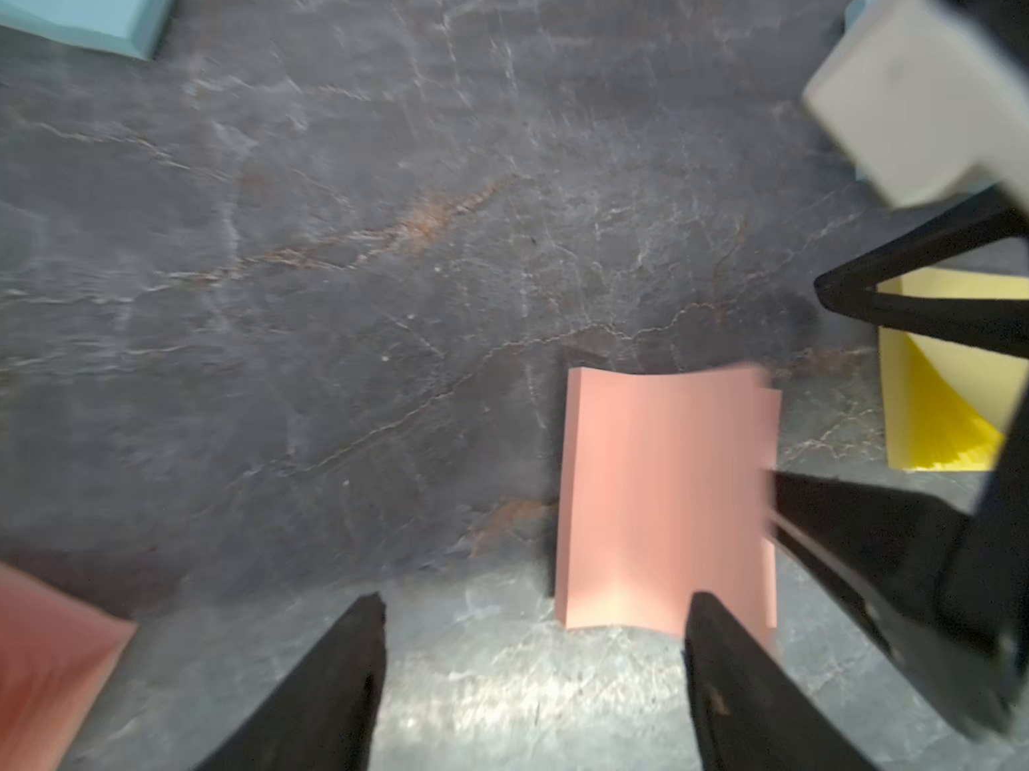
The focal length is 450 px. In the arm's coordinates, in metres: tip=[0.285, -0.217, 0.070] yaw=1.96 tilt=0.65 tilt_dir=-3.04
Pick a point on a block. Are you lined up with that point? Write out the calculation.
Block: at (104, 12)
Where the gripper would land if lowered vertically: (491, 553)
Gap right in the image: about -0.122 m
Gap up in the image: about 0.157 m
Image right, in the arm's axes = (cos(yaw), sin(yaw)) = (cos(1.96), sin(1.96)) = (-0.379, 0.925)
Image up, in the arm's axes = (-sin(yaw), cos(yaw)) = (-0.925, -0.379)
Move = gap right * image right + gap up * image up = -0.122 * (-0.379, 0.925) + 0.157 * (-0.925, -0.379) = (-0.099, -0.172) m
New position = tip + move = (0.285, -0.217) + (-0.099, -0.172) = (0.186, -0.389) m
Length of the move = sqrt((-0.099)^2 + (-0.172)^2) = 0.198 m
Lined up (within 0.02 m)? 0.198 >= 0.02, so no
